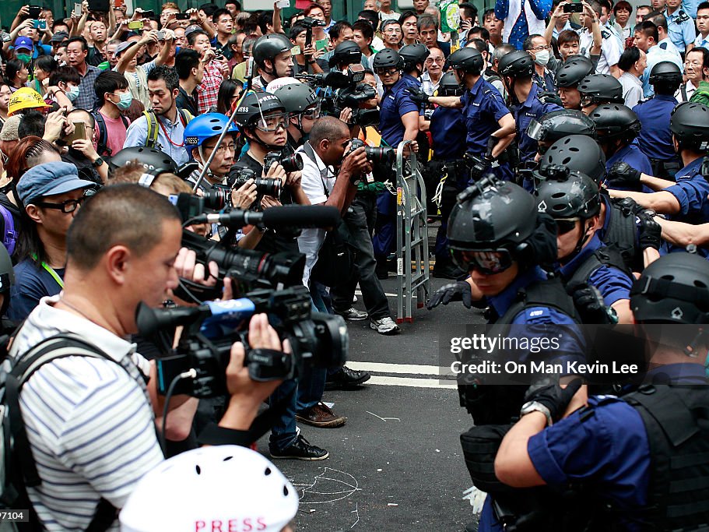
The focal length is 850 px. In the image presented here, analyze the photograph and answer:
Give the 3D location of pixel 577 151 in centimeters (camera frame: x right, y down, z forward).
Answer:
(136, -70, 515)

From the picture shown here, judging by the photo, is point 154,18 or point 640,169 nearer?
point 640,169

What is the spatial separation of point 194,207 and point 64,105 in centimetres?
679

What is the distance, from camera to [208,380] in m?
2.26

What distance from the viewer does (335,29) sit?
13.7 metres

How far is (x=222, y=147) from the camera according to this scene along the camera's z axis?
6.22 metres

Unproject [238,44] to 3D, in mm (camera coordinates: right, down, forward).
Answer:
(-1911, -3643, 13961)

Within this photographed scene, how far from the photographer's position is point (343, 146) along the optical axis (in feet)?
21.5

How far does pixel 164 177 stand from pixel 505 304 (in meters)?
1.84

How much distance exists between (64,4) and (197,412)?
22.4 meters

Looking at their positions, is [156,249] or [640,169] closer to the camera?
[156,249]

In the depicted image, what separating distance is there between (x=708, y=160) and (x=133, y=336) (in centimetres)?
351

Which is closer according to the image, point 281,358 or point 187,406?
point 281,358

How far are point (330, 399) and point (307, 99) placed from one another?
98.0 inches

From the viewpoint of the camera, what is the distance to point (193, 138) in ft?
20.9

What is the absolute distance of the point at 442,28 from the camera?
16081 mm

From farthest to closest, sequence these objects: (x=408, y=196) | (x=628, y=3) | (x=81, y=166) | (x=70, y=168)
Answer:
(x=628, y=3), (x=408, y=196), (x=81, y=166), (x=70, y=168)

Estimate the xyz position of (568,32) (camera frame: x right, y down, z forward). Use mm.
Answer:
(3287, -3585, 12967)

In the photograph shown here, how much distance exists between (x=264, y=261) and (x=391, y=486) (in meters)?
3.07

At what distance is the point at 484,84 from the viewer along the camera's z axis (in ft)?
32.8

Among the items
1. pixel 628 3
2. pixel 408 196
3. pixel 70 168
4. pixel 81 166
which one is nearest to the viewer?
pixel 70 168

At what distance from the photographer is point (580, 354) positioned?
2961mm

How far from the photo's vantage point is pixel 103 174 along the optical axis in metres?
6.54
